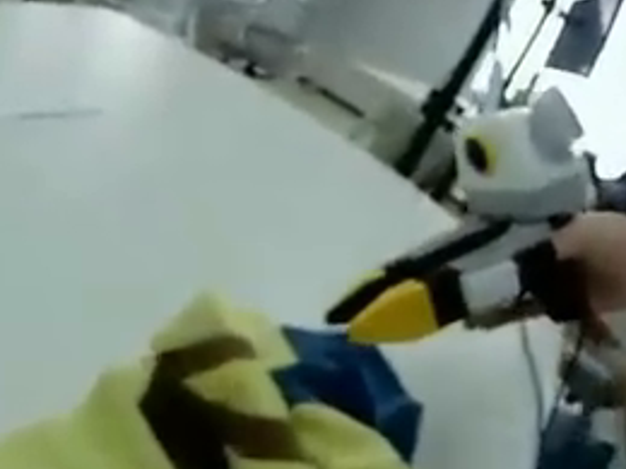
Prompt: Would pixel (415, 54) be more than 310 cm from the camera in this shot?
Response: Yes

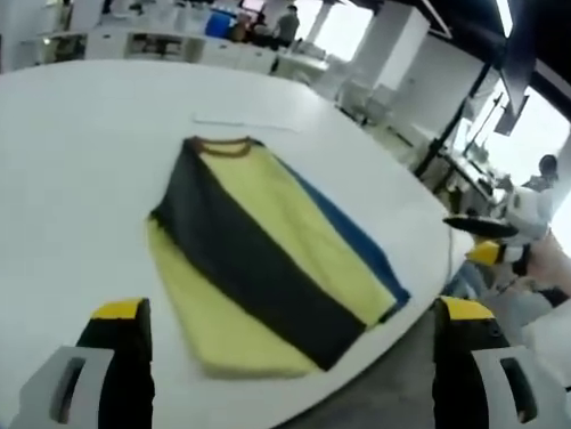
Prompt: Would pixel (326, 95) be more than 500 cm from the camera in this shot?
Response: No

